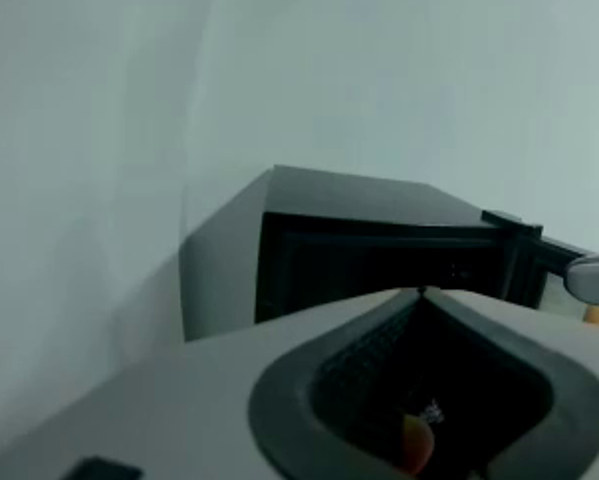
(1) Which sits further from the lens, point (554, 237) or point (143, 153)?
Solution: Point (554, 237).
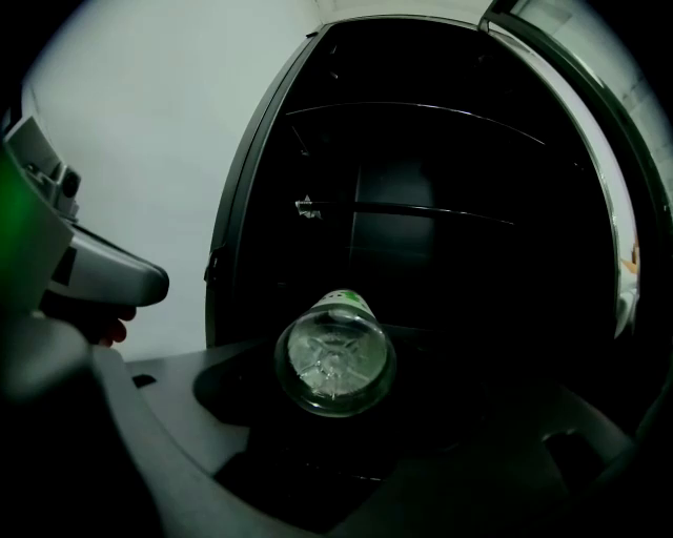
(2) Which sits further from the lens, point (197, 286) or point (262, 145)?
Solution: Point (197, 286).
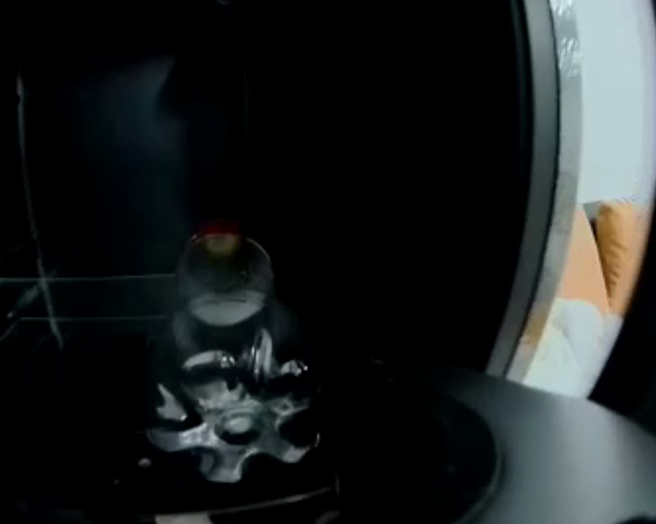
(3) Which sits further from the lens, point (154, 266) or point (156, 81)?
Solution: Point (154, 266).
